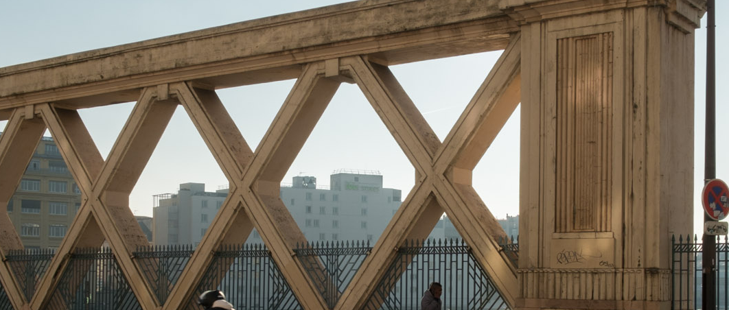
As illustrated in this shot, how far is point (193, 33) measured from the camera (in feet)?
69.6

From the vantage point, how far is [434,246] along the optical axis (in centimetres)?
1781

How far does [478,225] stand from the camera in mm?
17271

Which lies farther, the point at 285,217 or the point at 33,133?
the point at 33,133

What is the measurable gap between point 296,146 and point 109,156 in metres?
4.76

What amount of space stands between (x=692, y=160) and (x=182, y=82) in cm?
1065

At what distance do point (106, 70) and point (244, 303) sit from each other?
632 centimetres

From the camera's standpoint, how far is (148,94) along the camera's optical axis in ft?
73.2

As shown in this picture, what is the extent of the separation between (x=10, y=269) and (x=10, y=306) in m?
0.89

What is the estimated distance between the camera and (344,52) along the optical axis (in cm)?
1916

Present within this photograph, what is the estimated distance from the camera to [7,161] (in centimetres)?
2517

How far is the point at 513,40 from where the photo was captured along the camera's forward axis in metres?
17.3

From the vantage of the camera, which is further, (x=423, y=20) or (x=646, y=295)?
(x=423, y=20)

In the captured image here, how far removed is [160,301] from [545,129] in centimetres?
977

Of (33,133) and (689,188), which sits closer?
(689,188)

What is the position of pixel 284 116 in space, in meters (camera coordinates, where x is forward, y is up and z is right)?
(20.10, 0.75, -1.55)

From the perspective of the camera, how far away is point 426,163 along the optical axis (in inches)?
710

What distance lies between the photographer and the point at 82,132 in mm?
24423

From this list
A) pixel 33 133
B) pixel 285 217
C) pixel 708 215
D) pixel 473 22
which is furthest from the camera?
pixel 33 133

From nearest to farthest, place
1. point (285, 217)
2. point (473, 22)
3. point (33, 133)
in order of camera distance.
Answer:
point (473, 22) → point (285, 217) → point (33, 133)

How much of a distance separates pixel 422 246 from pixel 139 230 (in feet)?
25.7

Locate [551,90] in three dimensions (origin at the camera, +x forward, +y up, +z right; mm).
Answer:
(16229, 1028, 2971)

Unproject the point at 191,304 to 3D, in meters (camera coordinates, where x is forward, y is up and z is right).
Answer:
(21.47, -3.15, -3.63)
